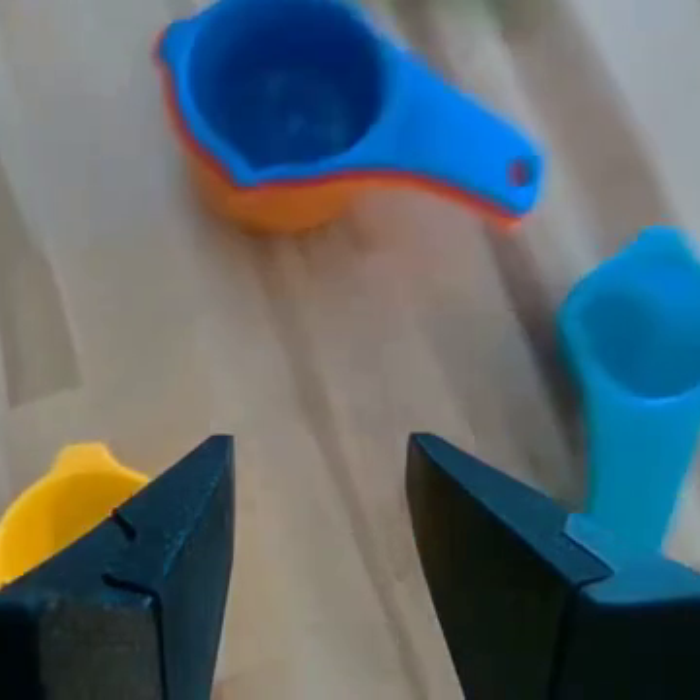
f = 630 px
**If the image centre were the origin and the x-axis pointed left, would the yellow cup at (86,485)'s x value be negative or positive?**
positive

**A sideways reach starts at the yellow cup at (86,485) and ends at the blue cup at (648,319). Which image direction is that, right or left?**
right

